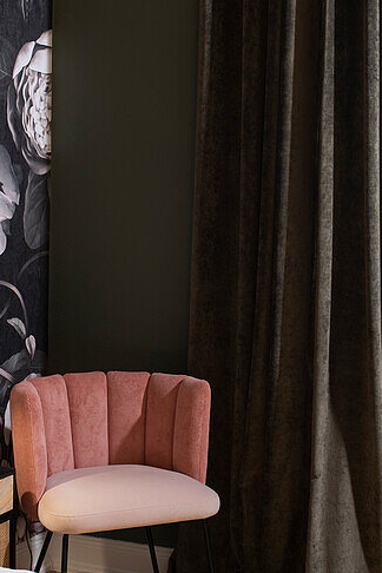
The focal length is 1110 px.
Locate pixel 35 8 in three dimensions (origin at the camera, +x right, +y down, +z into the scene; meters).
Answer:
(-0.54, -0.97, 3.87)

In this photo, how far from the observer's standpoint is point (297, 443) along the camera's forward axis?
11.6 feet

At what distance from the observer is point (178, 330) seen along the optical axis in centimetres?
383

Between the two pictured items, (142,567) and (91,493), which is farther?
(142,567)

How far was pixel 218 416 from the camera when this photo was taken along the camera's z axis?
12.2 feet

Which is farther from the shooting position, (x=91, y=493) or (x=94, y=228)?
(x=94, y=228)

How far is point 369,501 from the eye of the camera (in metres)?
3.44

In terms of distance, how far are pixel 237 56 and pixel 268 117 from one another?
0.26 metres

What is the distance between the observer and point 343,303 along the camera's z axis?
11.4ft

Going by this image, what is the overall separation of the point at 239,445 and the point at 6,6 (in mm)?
1644

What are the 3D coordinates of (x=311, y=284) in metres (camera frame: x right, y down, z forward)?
(0.38, -0.01, 3.49)

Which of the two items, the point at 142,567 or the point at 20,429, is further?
the point at 142,567

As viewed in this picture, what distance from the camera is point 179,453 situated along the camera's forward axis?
3456 mm

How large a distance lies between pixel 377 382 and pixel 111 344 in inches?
40.6

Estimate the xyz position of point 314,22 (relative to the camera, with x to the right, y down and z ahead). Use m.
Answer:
(0.39, -0.84, 3.47)

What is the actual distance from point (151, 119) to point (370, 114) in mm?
852

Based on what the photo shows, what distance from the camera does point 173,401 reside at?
3512mm

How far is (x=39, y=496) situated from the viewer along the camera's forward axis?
324 cm

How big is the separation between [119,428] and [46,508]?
0.46 metres

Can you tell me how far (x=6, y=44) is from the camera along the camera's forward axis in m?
3.73

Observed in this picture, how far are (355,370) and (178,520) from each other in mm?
731
